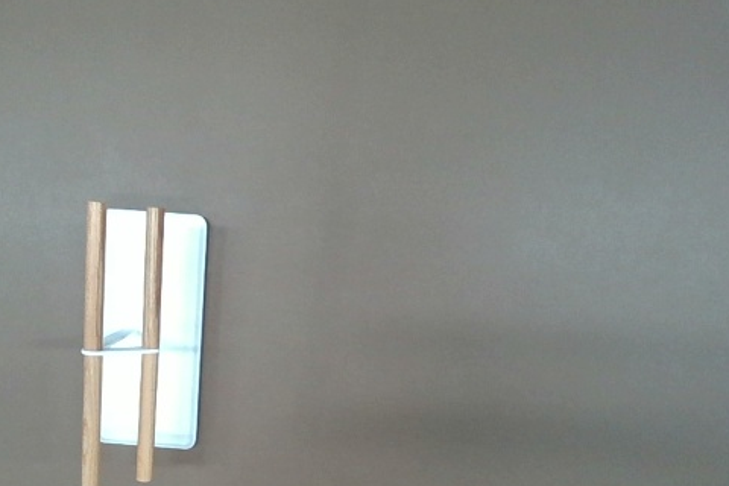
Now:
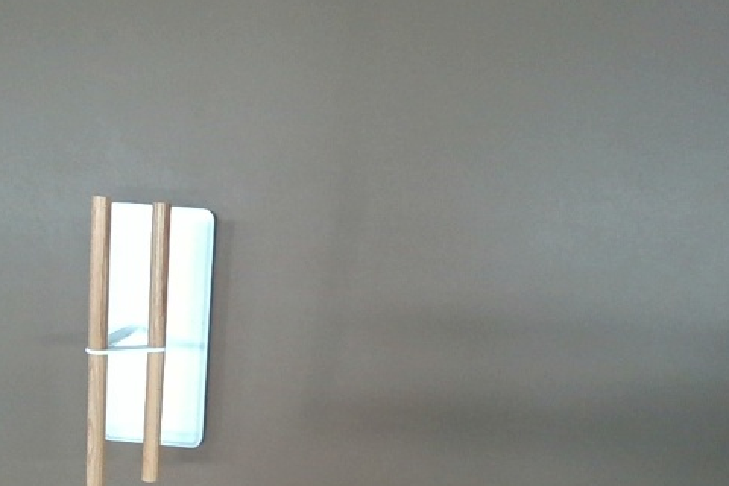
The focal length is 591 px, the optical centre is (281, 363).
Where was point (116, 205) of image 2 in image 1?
[111, 211]
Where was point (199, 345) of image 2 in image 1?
[192, 348]
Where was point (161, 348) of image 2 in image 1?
[155, 349]
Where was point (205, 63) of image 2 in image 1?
[198, 73]
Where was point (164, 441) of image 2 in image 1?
[158, 442]
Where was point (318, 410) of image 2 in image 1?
[309, 411]
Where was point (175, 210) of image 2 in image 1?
[168, 216]
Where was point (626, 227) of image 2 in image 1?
[608, 230]
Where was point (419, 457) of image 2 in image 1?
[410, 457]
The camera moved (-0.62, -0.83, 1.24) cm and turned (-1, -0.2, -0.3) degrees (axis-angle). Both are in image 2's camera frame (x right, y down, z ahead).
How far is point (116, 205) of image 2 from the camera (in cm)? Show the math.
Same point in image 1: (111, 211)
Lens distortion: small
Without the rotation = (111, 211) rotated by (1, 0.2, 0.3) degrees = (113, 199)
Shift in y = 199 - 205 = -6 px, too small to triangulate
Depth by eye ~ 57.1 cm
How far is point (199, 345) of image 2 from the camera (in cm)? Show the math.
Same point in image 1: (192, 348)
Lens distortion: small
Without the rotation = (192, 348) rotated by (1, 0.2, 0.3) degrees = (194, 337)
Shift in y = 337 - 345 = -8 px, too small to triangulate
Depth by eye ~ 59.3 cm
